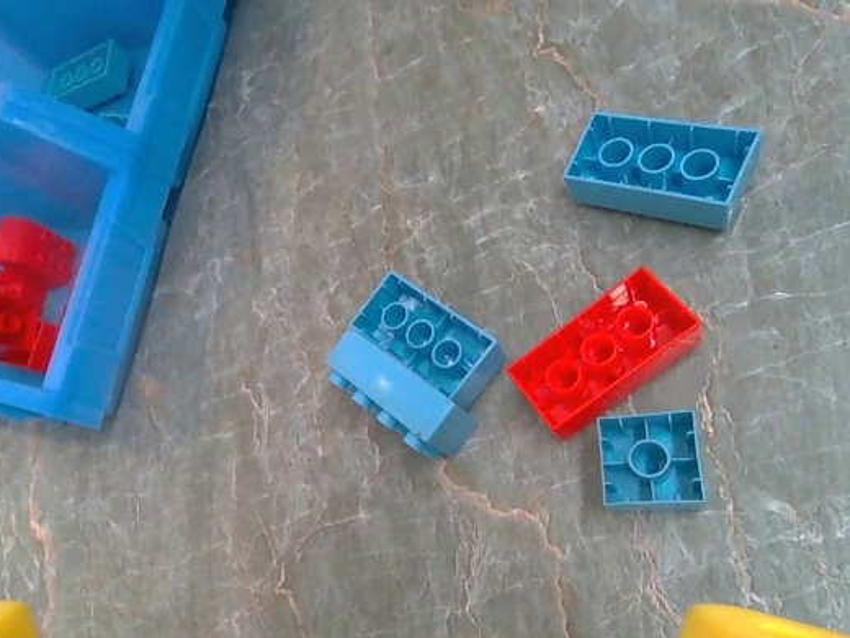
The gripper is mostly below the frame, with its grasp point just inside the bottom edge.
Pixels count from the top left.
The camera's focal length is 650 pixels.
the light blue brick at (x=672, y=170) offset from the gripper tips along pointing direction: 19.3cm
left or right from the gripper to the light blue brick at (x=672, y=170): right
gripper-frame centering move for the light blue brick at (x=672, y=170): right by 12.2cm and up by 4.2cm
